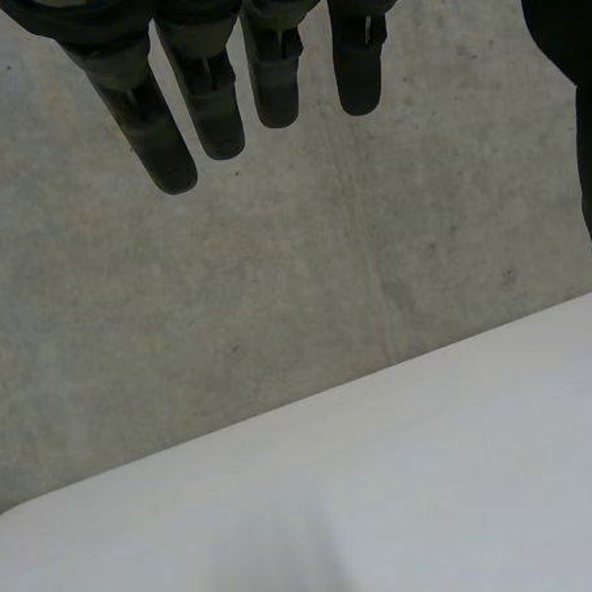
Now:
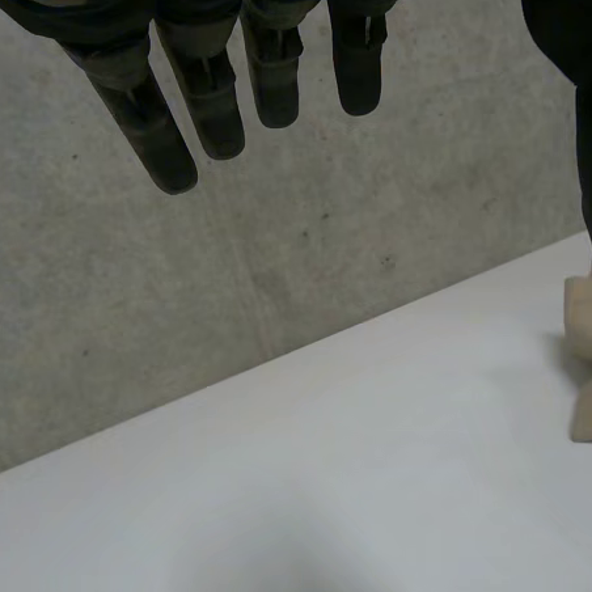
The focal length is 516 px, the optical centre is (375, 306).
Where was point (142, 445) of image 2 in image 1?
[283, 437]
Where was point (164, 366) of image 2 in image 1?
[300, 364]
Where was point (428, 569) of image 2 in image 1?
[581, 583]
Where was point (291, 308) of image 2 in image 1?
[415, 316]
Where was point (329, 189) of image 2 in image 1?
[457, 203]
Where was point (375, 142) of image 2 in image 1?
[504, 157]
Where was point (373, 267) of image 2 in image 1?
[495, 279]
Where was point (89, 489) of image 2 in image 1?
[243, 473]
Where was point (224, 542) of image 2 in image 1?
[376, 536]
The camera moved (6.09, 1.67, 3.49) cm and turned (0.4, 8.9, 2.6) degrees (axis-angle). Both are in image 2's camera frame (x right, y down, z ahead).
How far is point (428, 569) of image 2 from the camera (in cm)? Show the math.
In image 1: (581, 583)
Lens distortion: small
With the camera's turn undone = (581, 583) rotated by (-0.4, -8.9, -2.6) degrees = (505, 566)
Disparity in x = 505 − 428 = 77 px
Pixels from centre = 505 − 375 = 130 px
Depth = (focal length × move right − pixels from centre × move ahead) / disparity = (516 × 6.09 − 130 × 3.49) / 77 = (3142.44 − 453.7) / 77 = 2688.74 / 77 = 34.9 cm
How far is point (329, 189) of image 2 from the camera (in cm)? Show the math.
In image 1: (457, 203)
Lens distortion: small
With the camera's turn undone = (457, 203) rotated by (-0.4, -8.9, -2.6) degrees = (372, 206)
Disparity in x = 372 − 329 = 43 px
Pixels from centre = 372 − 375 = -3 px
Depth = (focal length × move right − pixels from centre × move ahead) / disparity = (516 × 6.09 − (-3) × 3.49) / 43 = (3142.44 − (-10.47)) / 43 = 3152.91 / 43 = 73.3 cm
